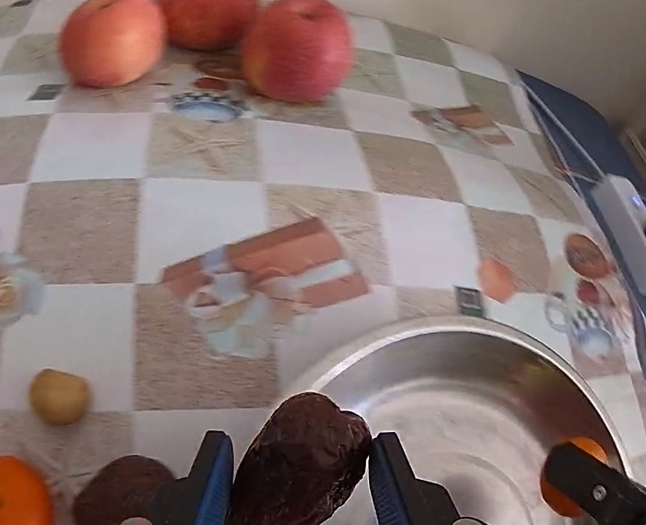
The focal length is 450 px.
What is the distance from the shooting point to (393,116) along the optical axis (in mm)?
347

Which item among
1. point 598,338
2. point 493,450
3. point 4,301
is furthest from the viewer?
point 598,338

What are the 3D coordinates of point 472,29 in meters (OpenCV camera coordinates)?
(0.174, -0.274, 0.458)

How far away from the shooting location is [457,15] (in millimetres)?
441

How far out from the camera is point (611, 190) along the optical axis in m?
0.380

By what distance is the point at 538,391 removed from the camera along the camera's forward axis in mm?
229

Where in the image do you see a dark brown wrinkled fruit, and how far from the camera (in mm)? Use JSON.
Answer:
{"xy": [296, 491], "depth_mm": 106}

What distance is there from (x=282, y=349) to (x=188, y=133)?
14.9cm

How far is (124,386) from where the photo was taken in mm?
184

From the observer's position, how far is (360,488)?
0.627 feet

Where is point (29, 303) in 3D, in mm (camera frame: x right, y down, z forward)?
(-144, 16, 188)

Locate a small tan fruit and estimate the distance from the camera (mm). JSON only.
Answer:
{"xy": [58, 397], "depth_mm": 154}

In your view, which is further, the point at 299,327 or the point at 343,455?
the point at 299,327

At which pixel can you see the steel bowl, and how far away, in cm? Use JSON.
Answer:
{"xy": [443, 332], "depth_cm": 21.1}

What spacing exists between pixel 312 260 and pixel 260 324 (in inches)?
1.84

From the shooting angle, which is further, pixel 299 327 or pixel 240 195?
pixel 240 195

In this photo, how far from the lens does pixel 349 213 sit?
265 millimetres

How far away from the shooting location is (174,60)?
0.319m

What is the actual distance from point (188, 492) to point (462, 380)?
0.592ft

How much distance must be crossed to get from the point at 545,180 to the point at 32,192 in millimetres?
393
